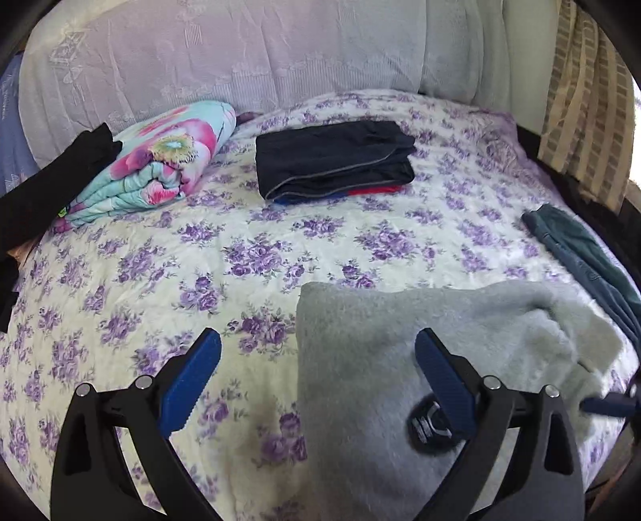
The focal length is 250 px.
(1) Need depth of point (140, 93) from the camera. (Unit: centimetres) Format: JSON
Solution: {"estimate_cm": 47.0}
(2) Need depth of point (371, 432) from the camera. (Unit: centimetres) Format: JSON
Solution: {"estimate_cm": 9.9}
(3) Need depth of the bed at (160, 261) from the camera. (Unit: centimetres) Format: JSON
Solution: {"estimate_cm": 25.0}
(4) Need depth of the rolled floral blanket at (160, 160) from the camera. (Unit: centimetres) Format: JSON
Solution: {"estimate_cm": 31.6}
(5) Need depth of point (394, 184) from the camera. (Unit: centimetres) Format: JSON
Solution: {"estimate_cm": 38.7}
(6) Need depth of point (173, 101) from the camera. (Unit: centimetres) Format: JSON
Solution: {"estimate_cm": 52.7}
